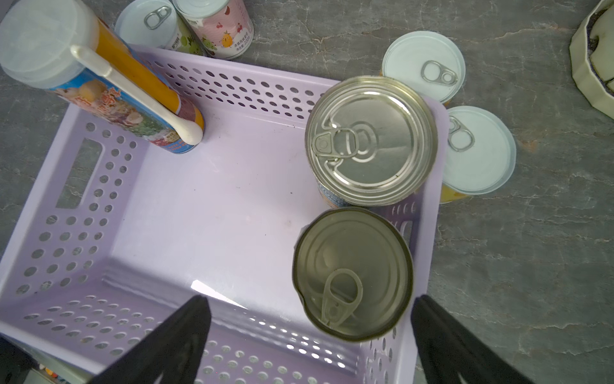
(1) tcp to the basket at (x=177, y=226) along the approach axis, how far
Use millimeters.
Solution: 148 millimeters.
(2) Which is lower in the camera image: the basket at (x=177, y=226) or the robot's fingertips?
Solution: The robot's fingertips are lower in the camera image.
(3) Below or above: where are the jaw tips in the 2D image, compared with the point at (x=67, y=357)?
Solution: The jaw tips appear above the point at (x=67, y=357) in the 2D image.
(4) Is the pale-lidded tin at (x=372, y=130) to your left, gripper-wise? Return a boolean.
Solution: false
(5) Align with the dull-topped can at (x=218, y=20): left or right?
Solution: Confirmed: left.
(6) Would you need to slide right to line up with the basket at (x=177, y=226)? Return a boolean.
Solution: false
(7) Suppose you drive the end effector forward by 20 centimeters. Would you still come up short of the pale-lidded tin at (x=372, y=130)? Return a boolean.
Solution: false
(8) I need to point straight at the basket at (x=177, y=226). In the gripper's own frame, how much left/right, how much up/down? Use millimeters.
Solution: Aligning the claw with the basket at (x=177, y=226) in the tool frame takes 158 millimeters left and 67 millimeters down.
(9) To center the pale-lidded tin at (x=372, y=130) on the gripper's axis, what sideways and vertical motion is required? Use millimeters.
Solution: It's 41 millimeters right and 56 millimeters up in the gripper's frame.
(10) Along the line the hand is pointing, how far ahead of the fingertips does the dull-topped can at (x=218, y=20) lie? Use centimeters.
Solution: That'd be 23.5 centimeters.
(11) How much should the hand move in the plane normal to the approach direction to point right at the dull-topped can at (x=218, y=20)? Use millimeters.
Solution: To center the dull-topped can at (x=218, y=20) on the tool axis, the gripper moves 105 millimeters left and 137 millimeters up.
